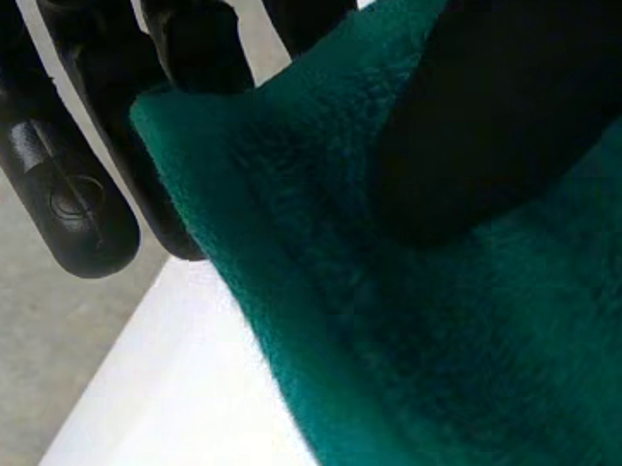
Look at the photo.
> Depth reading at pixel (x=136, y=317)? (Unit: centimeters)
50.6 cm.
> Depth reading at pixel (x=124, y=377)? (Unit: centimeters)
44.5 cm.
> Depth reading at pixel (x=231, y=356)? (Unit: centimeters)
32.3 cm.
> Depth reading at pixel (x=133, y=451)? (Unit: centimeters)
35.7 cm.
